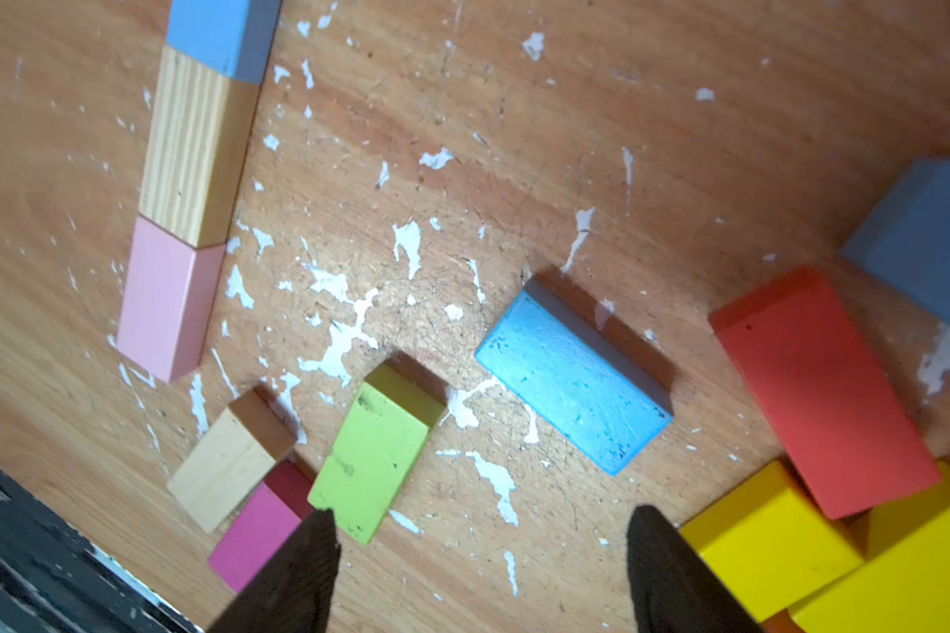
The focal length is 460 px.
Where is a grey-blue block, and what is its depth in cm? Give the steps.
Location: (545, 353)
Edge pixels: (502, 317), (649, 441)
Size in pixels = sqrt((649 - 502)**2 + (441 - 317)**2) = 192 px
Actual size ~ 5.7 cm
Depth = focal length * actual size / size in pixels = 460 * 5.7 / 192 = 13.7 cm
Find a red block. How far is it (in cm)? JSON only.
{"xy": [802, 356], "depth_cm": 12.1}
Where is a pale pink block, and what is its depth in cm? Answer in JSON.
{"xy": [170, 288], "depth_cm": 17.9}
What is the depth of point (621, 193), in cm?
14.0
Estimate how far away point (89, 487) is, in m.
0.247
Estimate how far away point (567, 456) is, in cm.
16.4
